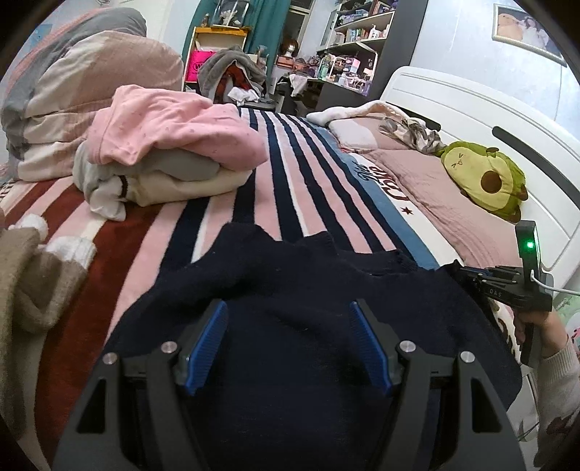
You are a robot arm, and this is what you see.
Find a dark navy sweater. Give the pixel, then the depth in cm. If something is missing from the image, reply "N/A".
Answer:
(290,283), 20 centimetres
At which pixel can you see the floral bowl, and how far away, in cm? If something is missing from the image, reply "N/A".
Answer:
N/A
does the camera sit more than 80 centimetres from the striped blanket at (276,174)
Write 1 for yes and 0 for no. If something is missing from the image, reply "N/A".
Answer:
0
